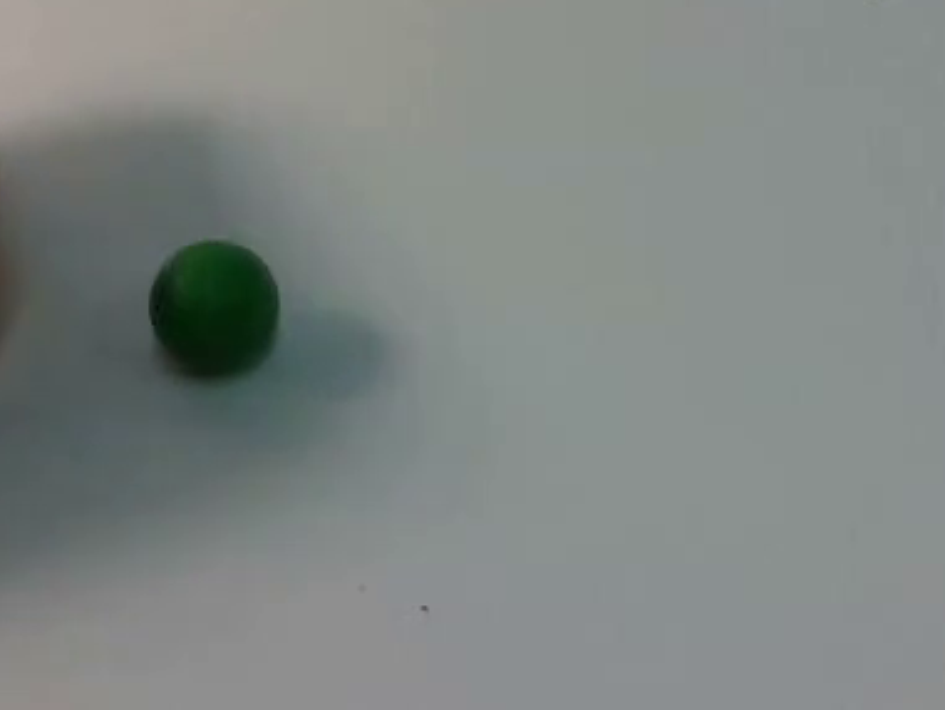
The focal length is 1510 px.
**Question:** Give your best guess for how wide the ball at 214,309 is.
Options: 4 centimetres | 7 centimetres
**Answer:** 4 centimetres

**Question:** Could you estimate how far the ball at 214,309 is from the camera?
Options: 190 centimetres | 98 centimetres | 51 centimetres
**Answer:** 51 centimetres

